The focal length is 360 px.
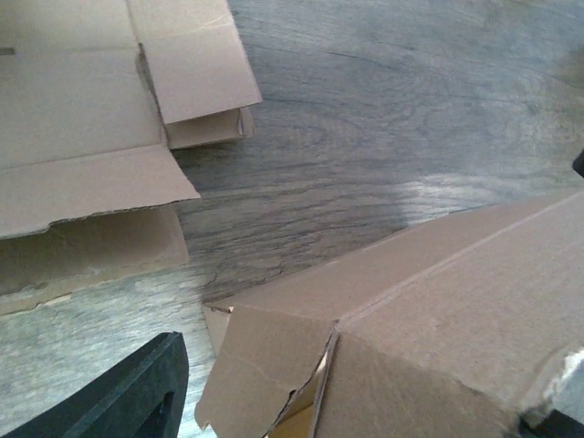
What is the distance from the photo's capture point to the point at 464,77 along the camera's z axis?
0.361 meters

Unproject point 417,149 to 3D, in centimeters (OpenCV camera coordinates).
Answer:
(10.9, -6.5, 31.8)

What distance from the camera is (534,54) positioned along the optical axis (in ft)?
1.402

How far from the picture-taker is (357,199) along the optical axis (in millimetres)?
281

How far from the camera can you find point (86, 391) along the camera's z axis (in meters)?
0.062

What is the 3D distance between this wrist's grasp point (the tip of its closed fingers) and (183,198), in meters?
0.092

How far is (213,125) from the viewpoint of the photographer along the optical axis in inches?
8.37

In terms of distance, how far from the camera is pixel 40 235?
159 mm

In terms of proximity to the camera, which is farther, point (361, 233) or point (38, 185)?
point (361, 233)

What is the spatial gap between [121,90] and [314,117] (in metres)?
0.134

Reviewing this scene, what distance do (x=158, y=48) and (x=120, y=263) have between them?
5.04 inches

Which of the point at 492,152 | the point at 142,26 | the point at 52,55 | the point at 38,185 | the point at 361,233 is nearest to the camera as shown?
the point at 38,185

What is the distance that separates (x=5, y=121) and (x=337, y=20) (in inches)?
9.63

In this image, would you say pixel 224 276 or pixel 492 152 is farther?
pixel 492 152

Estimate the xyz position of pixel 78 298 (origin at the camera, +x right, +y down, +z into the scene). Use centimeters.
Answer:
(-11.6, 4.1, 18.9)

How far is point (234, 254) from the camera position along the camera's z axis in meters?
0.231

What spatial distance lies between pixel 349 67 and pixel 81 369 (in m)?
0.279

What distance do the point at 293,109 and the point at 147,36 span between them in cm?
10.5

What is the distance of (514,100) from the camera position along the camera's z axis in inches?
15.57

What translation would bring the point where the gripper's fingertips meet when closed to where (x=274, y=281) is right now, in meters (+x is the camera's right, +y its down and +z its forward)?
(-0.015, 0.005, 0.143)

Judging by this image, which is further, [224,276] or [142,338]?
[224,276]

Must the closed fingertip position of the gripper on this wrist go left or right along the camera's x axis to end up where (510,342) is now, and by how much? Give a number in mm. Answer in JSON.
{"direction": "right", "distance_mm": 45}

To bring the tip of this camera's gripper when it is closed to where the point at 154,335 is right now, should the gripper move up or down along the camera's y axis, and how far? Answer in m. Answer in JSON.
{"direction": "down", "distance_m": 0.030}

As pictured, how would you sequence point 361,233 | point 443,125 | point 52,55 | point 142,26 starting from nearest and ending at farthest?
point 52,55
point 142,26
point 361,233
point 443,125

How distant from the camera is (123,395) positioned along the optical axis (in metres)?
0.063

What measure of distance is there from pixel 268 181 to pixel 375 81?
13.9 cm

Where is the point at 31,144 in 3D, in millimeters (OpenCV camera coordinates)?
(-132, -39, 176)
